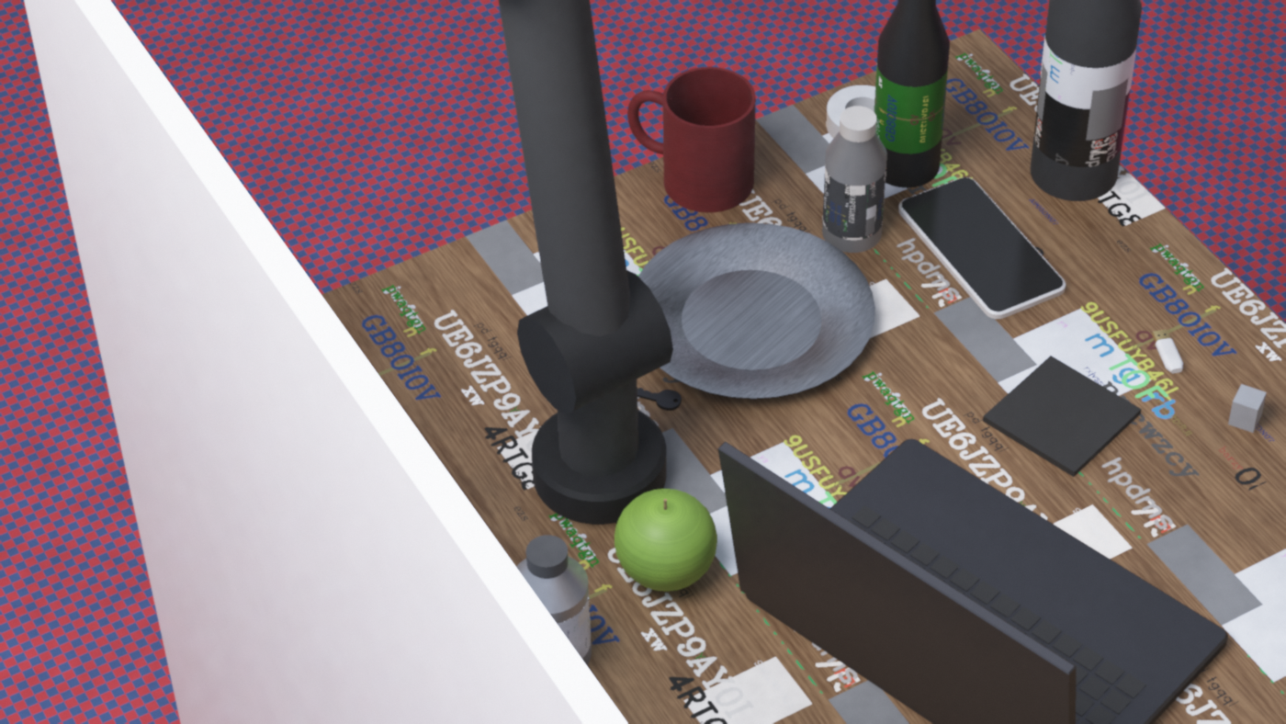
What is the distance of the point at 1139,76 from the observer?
3918 mm

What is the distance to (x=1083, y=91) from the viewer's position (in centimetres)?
238.4

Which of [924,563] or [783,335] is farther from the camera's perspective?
[783,335]

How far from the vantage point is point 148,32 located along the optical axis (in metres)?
4.011

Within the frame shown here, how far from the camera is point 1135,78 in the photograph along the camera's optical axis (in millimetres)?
3916

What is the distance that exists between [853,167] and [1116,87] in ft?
0.758

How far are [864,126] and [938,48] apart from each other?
0.101 metres

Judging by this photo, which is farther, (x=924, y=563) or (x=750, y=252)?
(x=750, y=252)

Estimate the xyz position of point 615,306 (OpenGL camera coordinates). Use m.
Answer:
(-0.020, 0.041, -2.104)

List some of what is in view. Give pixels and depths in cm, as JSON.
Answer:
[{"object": "plug", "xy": [1167, 351], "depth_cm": 233.8}, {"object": "block", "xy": [1246, 408], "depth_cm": 227.1}]

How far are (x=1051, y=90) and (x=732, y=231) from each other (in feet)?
0.957

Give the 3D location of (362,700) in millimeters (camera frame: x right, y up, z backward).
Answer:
(-191, -231, -1960)

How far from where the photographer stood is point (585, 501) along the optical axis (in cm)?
220.6

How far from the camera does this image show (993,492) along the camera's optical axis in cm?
223.1

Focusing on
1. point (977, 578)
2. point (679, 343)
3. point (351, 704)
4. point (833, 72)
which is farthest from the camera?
point (833, 72)

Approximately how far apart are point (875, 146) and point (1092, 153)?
0.200 metres

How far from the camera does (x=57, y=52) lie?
2037mm

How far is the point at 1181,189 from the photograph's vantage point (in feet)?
12.344
